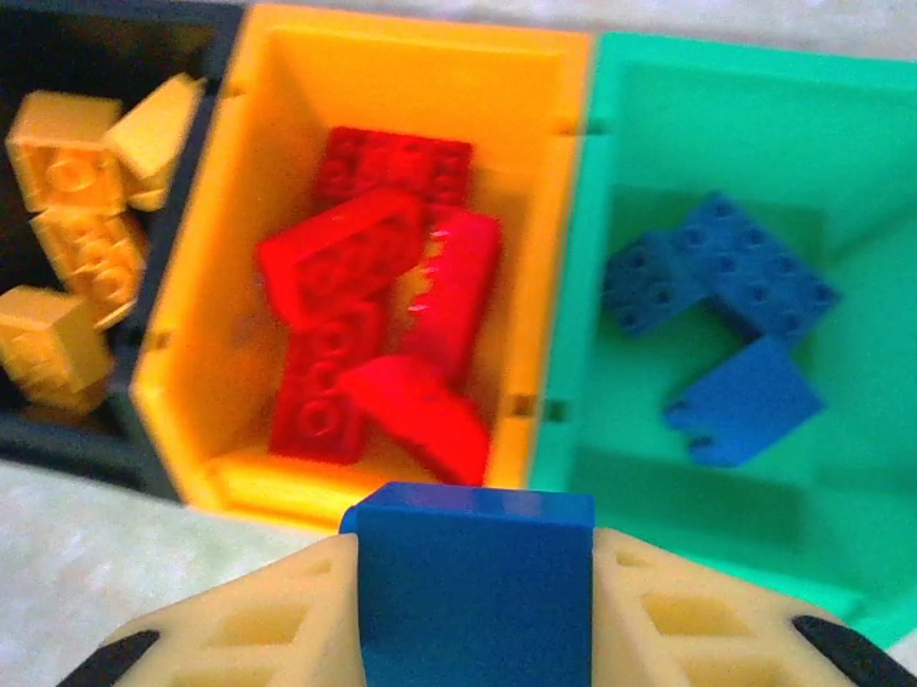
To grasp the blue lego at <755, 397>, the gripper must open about 3cm.
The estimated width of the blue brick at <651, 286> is 3cm.
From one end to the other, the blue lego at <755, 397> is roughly 5cm.
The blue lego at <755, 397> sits 19cm from the camera.
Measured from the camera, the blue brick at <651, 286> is 21cm away.
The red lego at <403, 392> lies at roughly 19cm from the camera.
